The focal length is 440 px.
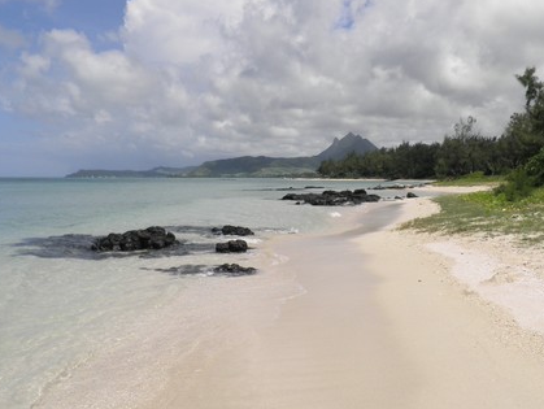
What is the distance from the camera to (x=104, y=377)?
288 inches

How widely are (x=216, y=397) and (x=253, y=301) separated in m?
5.32

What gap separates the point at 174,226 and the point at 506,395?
27686 mm

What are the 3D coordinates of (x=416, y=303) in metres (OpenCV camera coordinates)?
(3.27, 2.24, 9.71)

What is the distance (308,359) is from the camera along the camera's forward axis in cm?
726

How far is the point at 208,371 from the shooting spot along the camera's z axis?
23.4ft

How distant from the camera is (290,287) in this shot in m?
12.9

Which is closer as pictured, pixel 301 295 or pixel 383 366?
pixel 383 366

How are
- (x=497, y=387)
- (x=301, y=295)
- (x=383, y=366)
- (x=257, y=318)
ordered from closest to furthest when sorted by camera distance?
(x=497, y=387) < (x=383, y=366) < (x=257, y=318) < (x=301, y=295)

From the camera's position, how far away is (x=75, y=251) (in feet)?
70.0

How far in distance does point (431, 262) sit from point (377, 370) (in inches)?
321

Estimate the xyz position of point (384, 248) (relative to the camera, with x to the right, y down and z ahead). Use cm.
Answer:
(481, 189, 1829)

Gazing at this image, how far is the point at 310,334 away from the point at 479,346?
3.07m

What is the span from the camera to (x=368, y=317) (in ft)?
30.0

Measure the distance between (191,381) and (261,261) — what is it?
10.9 meters

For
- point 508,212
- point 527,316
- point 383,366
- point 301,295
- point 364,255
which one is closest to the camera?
point 383,366

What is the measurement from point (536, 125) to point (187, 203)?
46.0 meters

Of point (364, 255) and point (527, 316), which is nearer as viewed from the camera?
point (527, 316)

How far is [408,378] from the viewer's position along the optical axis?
6093 millimetres

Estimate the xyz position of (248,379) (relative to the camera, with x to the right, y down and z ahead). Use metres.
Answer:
(-0.35, 2.69, 6.71)

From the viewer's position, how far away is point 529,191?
33330 mm

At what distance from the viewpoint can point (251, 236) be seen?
1005 inches

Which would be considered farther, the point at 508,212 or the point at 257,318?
the point at 508,212
